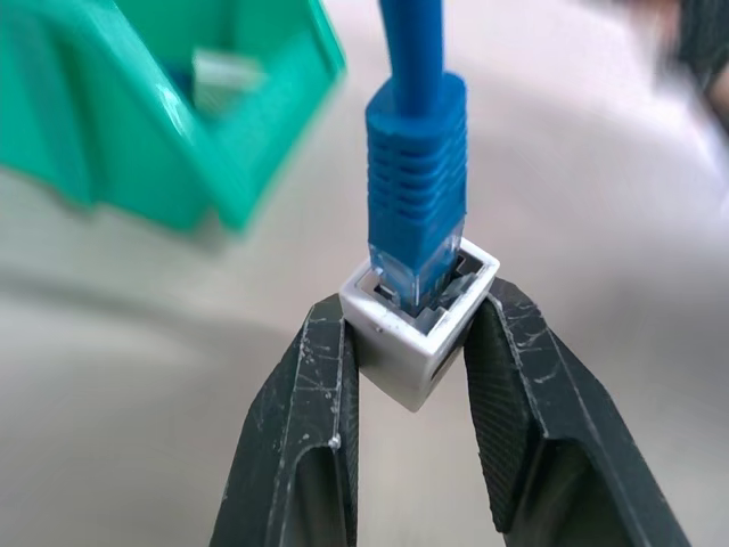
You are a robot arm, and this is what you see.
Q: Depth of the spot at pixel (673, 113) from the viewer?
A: around 14 inches
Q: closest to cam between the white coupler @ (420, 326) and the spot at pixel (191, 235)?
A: the white coupler @ (420, 326)
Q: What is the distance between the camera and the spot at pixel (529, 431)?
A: around 2 inches
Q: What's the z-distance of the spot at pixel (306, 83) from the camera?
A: around 8 inches
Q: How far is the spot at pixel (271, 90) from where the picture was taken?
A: around 7 inches
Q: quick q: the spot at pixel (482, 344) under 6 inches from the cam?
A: yes
